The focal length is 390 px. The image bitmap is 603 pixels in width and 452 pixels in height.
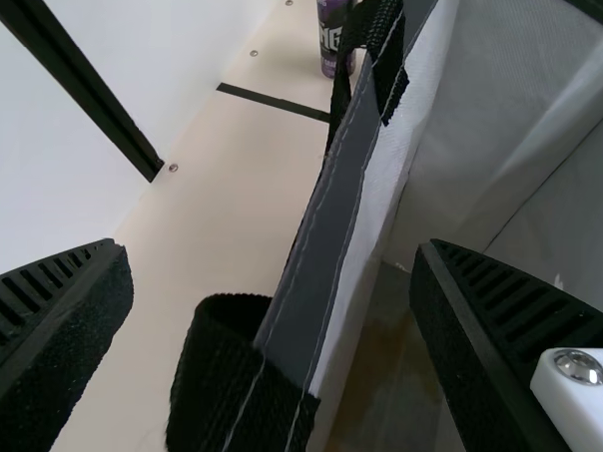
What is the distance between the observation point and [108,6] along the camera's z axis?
41.4 centimetres

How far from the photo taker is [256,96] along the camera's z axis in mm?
627

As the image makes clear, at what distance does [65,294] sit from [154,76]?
0.494 metres

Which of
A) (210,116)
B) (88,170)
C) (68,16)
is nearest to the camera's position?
(68,16)

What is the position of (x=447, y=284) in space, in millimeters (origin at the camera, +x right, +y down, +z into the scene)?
(35, 14, 94)

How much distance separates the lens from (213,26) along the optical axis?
1.898ft

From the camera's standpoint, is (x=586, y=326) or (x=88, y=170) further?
(x=88, y=170)

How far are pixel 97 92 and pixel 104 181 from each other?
11.6 cm

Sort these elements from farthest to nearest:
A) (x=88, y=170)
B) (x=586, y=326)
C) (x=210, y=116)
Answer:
1. (x=210, y=116)
2. (x=88, y=170)
3. (x=586, y=326)

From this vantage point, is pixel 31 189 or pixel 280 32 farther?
pixel 280 32

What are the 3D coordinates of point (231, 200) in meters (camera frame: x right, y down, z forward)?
(-0.100, -0.037, 0.556)

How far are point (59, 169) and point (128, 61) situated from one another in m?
0.153

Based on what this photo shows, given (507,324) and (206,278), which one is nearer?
(507,324)

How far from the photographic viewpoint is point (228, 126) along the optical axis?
608 millimetres

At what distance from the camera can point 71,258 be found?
0.100m

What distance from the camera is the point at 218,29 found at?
1.935 feet

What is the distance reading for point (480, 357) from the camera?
0.246 ft

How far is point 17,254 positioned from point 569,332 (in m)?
0.510

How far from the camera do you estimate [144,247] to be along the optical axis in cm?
54.0

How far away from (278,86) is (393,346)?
43.4 centimetres

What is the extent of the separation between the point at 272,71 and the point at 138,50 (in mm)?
236

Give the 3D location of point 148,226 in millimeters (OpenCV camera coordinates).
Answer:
(-219, 0, 553)

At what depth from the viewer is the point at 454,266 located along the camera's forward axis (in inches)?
3.91
